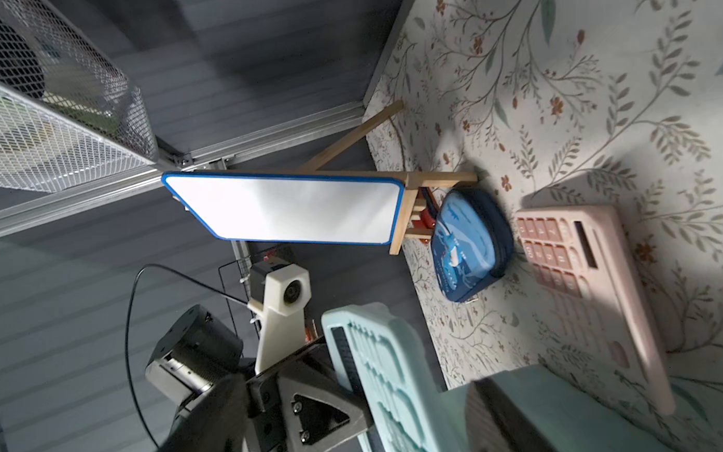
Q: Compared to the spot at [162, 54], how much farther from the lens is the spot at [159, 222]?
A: 0.389 m
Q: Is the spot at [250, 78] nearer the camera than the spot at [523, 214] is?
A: nope
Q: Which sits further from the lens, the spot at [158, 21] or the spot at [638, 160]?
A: the spot at [158, 21]
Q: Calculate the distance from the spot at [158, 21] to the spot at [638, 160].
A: 0.452 m
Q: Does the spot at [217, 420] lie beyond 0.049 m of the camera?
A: yep
